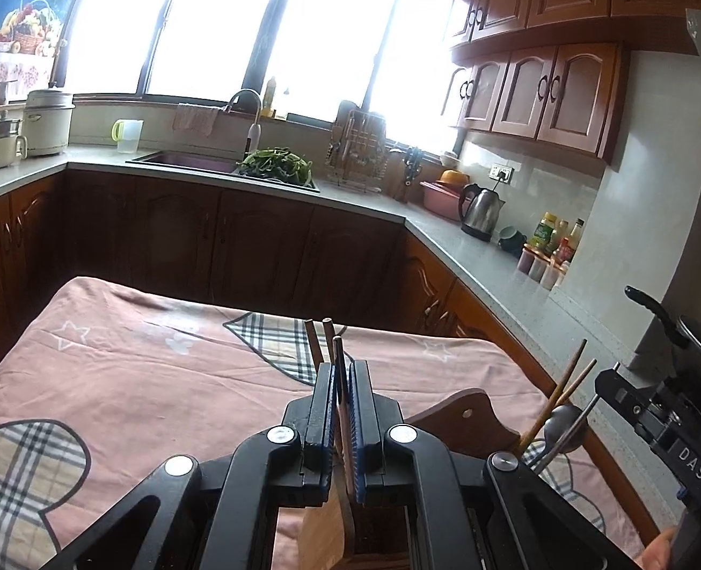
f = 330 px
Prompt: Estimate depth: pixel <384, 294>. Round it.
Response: 138 cm

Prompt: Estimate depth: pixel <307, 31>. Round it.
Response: 149 cm

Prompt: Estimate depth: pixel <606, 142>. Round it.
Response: 67 cm

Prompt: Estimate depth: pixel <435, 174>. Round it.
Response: 177 cm

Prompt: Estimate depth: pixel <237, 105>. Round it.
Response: 143 cm

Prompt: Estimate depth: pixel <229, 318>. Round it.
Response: 47 cm

